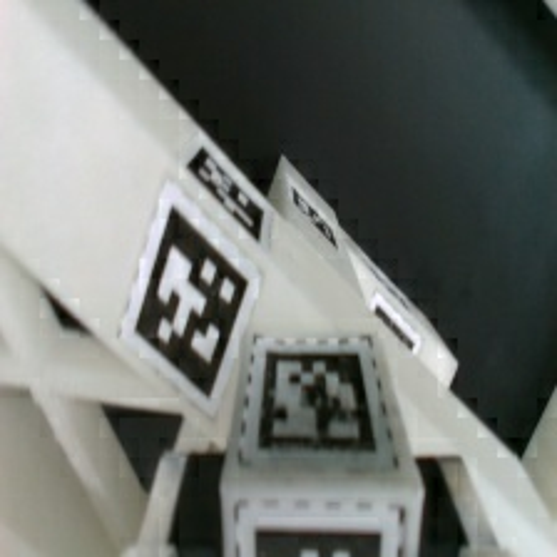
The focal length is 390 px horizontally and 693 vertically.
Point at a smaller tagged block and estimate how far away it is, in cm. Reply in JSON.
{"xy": [319, 461], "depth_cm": 6.3}
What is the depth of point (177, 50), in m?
0.17
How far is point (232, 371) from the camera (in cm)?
9.9
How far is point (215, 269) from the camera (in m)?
0.09
